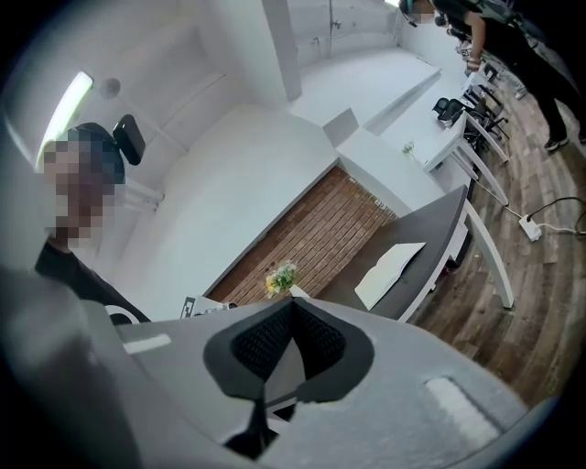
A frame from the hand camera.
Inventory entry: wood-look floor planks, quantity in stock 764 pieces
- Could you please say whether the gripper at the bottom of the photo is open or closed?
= The gripper looks partly open, with a gap between its black fingers, although their tips come close together.
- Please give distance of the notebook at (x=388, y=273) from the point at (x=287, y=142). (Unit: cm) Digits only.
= 129.4
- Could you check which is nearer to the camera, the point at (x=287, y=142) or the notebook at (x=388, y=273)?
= notebook at (x=388, y=273)
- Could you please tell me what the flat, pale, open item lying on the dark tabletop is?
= An open notebook or book
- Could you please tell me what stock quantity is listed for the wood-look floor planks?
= 764 pieces
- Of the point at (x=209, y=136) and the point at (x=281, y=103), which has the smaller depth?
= point at (x=281, y=103)
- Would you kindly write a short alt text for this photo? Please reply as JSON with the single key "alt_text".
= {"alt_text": "Tilted fisheye view past a gripper into a white room with tables, a brick wall section, a wood-look floor and people nearby."}
